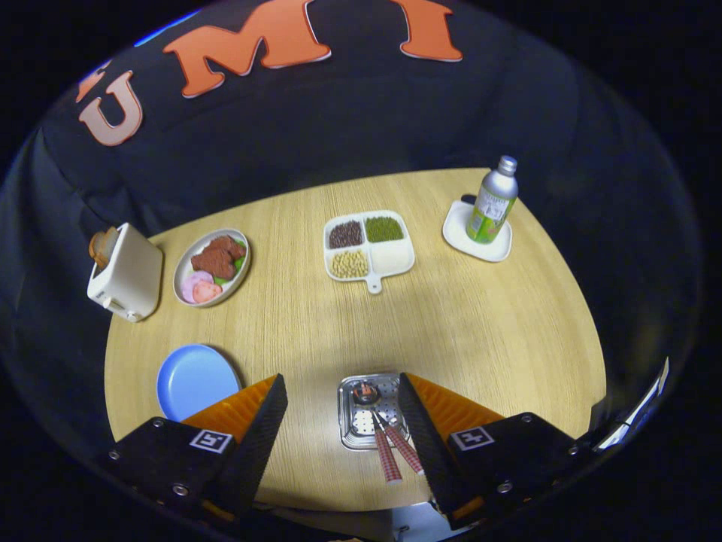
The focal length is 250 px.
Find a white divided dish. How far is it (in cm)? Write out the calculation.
Location: (391, 257)
Edge pixels: (324, 259), (412, 246)
Apparent span = sqrt((412 - 324)**2 + (259 - 246)**2) = 89 px
Physical span ~ 16.2 cm
Distance from the camera = focal length * physical span / apparent span = 250 * 16.2 / 89 = 45.5 cm
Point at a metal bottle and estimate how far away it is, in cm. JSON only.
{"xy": [498, 187], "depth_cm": 28.7}
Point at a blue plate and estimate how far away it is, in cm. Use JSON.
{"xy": [197, 381], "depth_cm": 35.0}
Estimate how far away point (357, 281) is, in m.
0.415
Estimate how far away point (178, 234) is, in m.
0.605
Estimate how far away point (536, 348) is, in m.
0.294
